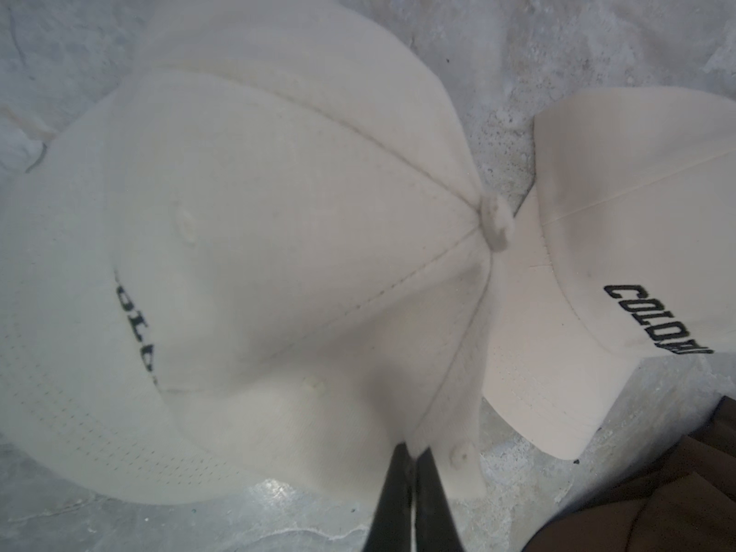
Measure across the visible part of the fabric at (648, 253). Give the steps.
True size ≈ 15.6 cm
Endpoints: (565, 99), (702, 353)
Apparent size = √((702 − 565)² + (353 − 99)²) = 289 px
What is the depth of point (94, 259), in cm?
13.6
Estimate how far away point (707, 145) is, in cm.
13.9
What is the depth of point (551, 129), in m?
0.18
